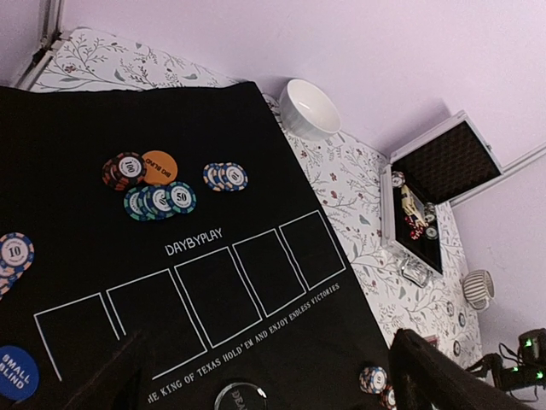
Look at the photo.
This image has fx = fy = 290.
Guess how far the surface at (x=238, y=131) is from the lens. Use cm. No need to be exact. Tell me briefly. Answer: The depth is 42 centimeters.
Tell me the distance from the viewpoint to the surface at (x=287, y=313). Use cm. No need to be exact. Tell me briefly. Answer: The camera is 34 centimeters from the surface at (x=287, y=313).
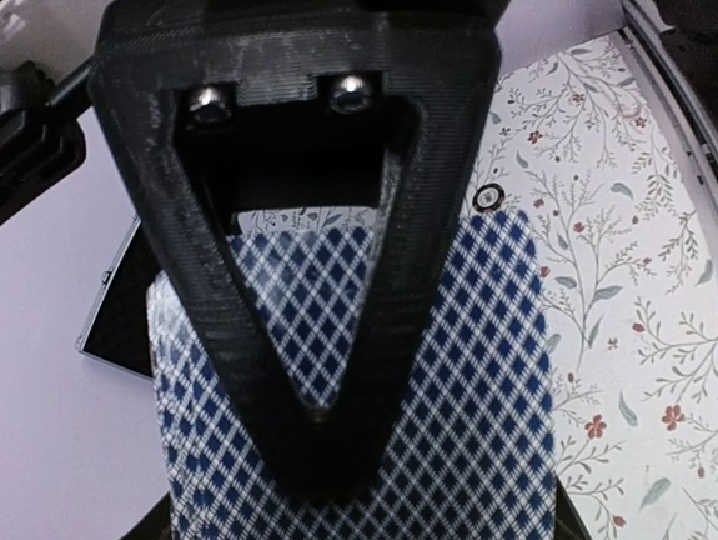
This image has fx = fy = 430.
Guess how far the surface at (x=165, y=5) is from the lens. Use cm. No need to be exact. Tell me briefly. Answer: The depth is 5 centimeters.
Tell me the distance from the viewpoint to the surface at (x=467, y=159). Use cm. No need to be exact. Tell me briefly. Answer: The camera is 6 centimeters from the surface at (x=467, y=159).
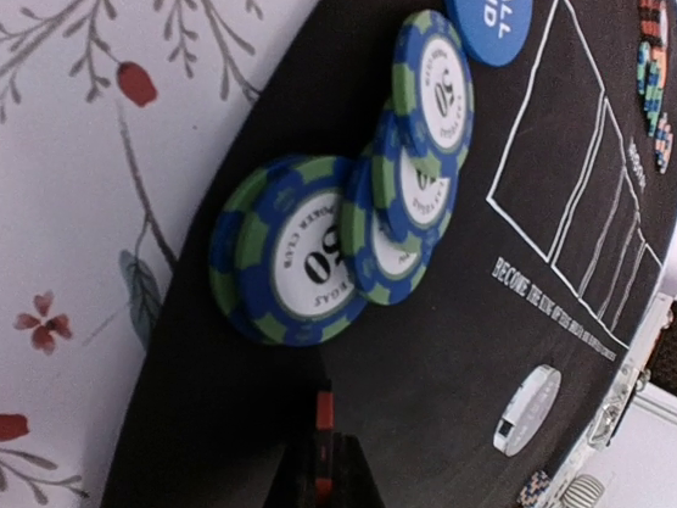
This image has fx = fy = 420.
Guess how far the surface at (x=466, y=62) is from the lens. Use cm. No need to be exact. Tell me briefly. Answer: The depth is 10 centimeters.
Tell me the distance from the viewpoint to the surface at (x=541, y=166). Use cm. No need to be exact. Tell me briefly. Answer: The camera is 14 centimeters from the surface at (x=541, y=166).
